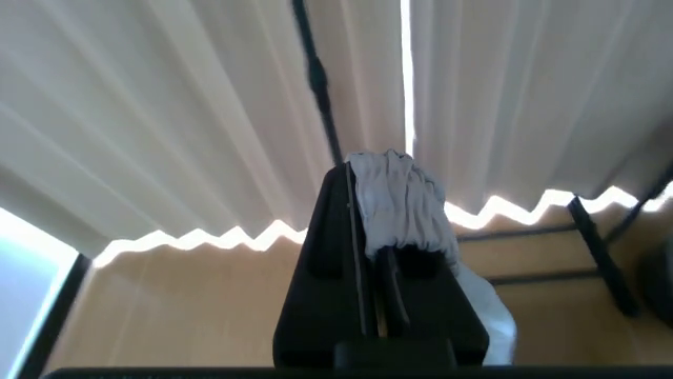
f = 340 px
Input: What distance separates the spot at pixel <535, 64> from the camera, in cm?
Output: The depth is 73.2 centimetres.
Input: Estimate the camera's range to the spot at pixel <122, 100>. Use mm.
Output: Roughly 817 millimetres from the viewpoint.
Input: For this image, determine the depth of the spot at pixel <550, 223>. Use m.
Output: It's 1.164 metres away.
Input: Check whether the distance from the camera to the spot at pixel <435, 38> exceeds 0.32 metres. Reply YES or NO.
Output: YES
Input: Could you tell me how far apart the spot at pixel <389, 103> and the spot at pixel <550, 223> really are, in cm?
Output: Approximately 76.4 centimetres.
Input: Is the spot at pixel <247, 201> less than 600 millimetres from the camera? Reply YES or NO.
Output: NO
